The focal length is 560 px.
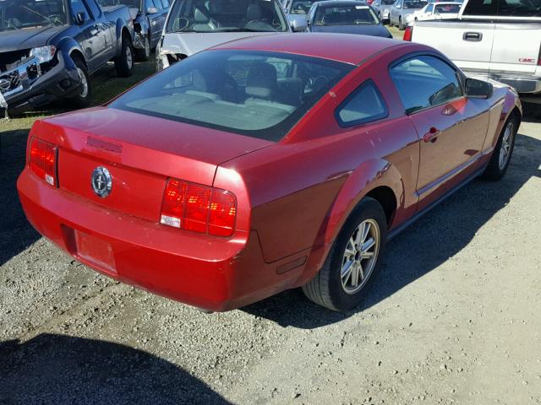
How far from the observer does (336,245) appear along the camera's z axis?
303 centimetres

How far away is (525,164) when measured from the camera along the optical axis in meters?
6.17

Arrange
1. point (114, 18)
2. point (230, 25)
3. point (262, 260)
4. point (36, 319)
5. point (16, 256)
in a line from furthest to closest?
point (114, 18) → point (230, 25) → point (16, 256) → point (36, 319) → point (262, 260)

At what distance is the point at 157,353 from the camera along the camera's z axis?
9.63 ft

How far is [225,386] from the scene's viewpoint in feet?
8.93

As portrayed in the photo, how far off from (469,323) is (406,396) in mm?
802

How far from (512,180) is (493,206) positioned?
85cm

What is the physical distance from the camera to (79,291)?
350cm

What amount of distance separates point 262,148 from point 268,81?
80cm

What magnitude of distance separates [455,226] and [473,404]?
2148 millimetres

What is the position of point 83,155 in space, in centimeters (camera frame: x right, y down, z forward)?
(-94, -24, 279)

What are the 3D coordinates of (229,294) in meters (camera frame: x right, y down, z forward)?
(-0.19, 0.42, 2.52)

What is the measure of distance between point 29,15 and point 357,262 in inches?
282

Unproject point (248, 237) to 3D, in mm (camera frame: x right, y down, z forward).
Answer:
(-95, 154, 2445)

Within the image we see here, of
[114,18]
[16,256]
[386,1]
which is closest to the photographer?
[16,256]

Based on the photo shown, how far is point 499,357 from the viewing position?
298cm

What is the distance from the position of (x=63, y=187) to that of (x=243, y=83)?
1.19 m

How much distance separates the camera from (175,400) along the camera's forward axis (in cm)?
262

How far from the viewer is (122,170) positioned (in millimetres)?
2637

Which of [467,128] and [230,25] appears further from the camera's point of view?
[230,25]

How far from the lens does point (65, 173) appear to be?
114 inches

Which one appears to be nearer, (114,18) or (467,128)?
(467,128)

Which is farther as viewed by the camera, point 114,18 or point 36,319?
point 114,18
